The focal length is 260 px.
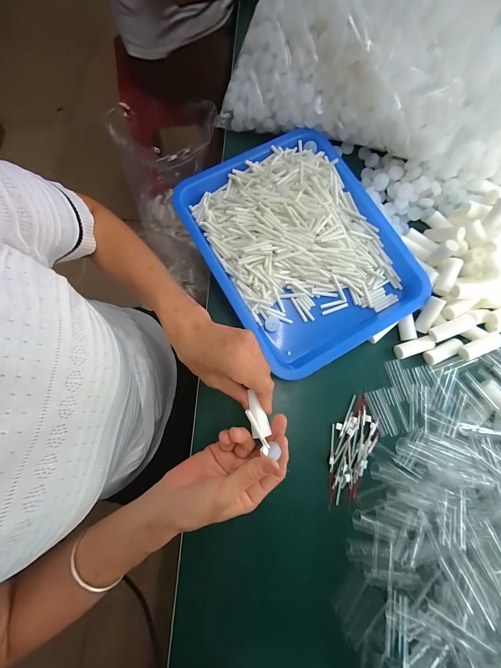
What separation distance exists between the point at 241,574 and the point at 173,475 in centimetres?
18.0

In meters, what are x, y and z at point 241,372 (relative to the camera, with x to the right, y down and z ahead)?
(-0.008, 0.036, 0.241)

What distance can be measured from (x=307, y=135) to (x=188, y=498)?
0.516 meters

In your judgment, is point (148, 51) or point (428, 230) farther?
point (148, 51)

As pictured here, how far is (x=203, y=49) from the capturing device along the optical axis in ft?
2.422

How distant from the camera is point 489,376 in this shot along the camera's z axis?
1.150ft

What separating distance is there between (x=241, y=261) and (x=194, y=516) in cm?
29.9

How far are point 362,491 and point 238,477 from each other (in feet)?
0.600

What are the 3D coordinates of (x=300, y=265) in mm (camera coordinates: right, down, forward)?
(72, -99, 369)

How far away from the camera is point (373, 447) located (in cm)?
33.5

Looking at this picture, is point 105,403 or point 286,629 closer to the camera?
point 105,403

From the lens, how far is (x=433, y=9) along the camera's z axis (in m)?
0.323

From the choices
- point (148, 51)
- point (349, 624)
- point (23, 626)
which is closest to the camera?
point (23, 626)

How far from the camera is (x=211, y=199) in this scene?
0.386 meters

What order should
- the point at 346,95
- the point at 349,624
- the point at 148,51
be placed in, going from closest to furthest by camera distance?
1. the point at 349,624
2. the point at 346,95
3. the point at 148,51

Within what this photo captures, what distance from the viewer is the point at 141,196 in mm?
898

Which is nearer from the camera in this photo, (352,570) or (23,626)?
(23,626)

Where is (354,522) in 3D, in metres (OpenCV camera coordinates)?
(0.129, 0.232, 0.317)

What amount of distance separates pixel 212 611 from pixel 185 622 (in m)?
0.032

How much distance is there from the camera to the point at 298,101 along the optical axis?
37.2 centimetres

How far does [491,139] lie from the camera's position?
0.358 m

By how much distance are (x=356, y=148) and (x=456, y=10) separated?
0.538 feet

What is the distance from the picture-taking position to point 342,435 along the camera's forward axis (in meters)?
0.340
